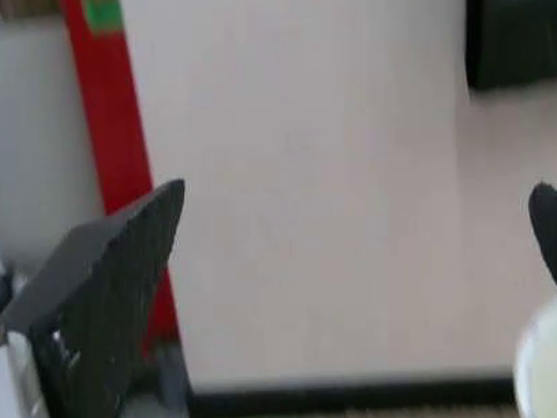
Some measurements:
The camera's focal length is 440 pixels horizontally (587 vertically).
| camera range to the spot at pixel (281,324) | 69.3 centimeters. |
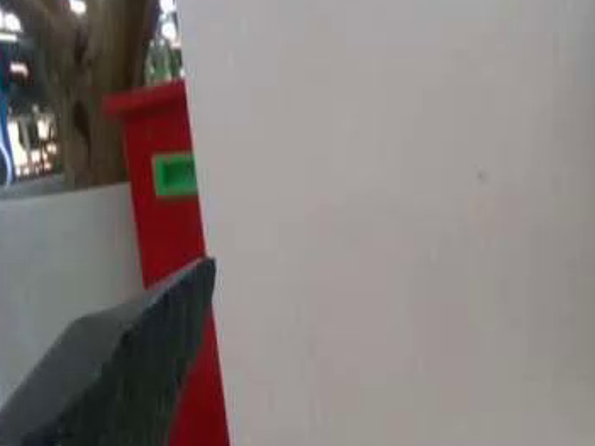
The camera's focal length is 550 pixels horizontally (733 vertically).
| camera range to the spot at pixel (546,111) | 45.1 centimeters. |
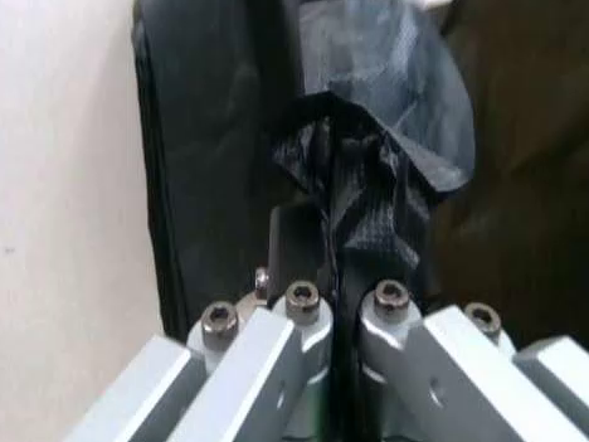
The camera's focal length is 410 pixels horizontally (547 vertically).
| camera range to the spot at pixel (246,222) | 49.4 centimeters. |
